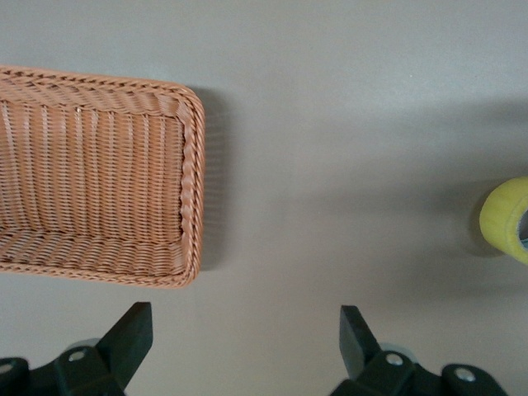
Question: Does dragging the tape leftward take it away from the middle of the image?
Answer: no

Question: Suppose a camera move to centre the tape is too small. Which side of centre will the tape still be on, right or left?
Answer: right

